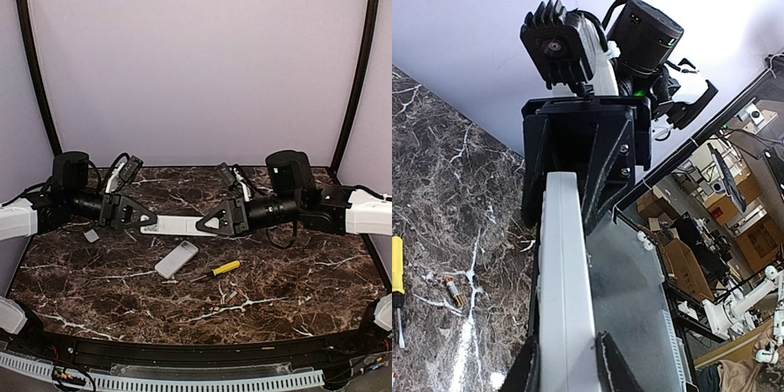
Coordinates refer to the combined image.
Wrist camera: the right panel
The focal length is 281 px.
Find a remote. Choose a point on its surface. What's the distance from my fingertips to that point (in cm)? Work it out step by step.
Where the fingertips would meet: at (568, 345), depth ≈ 9.2 cm
Remote: at (565, 278), depth ≈ 10.7 cm
Forward = object depth − fingertip depth = 10.7 − 9.2 = 1.5 cm
Right of the fingertips ≈ -0.1 cm
Down from the fingertips ≈ -2.2 cm
Total distance = √(forward² + right² + down²) = √(1.5² + (-0.1)² + (-2.2)²) = 2.7 cm
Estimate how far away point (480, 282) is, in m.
0.396
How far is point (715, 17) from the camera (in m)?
0.569
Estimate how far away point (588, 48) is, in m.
0.155
